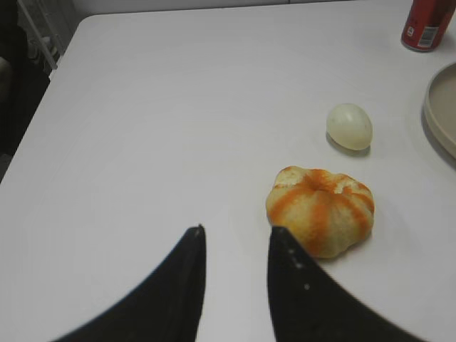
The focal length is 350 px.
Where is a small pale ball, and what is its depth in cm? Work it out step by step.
Position in the image: (349, 125)
Endpoints: (349, 103), (349, 151)
Apparent size = 151 - 103 = 48 px
True size ≈ 5.1 cm
Distance = focal length × true size / apparent size = 350 × 5.1 / 48 = 37.2 cm
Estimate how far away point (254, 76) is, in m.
0.492
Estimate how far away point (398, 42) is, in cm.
51.7
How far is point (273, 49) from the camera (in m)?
0.530
